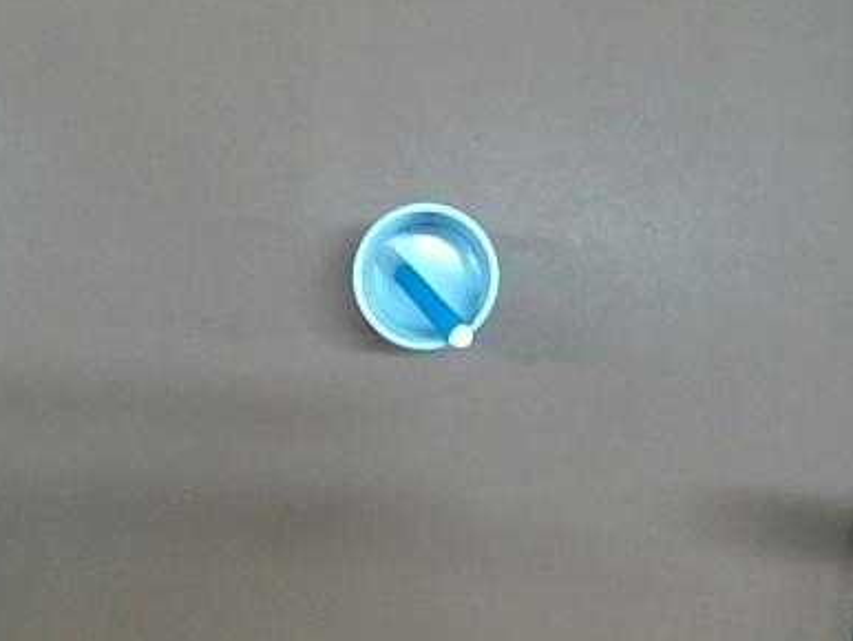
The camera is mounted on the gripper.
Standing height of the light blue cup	112 millimetres
